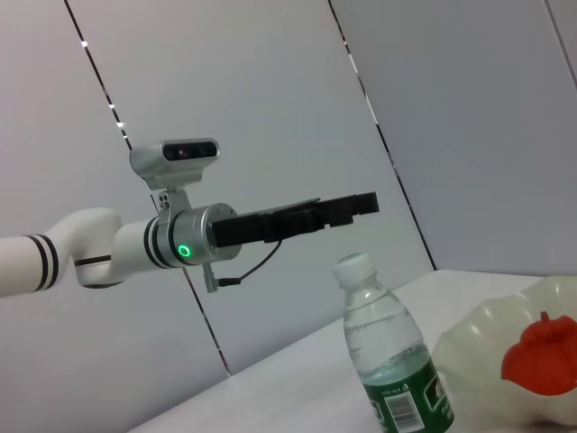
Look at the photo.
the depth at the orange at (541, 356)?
0.428 m, roughly.

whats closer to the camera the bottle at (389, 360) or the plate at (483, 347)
The bottle.

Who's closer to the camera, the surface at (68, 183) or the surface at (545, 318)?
The surface at (545, 318), it seems.

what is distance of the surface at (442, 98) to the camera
I'd estimate 0.802 m.

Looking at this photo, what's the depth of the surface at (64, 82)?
Estimated at 0.855 m.

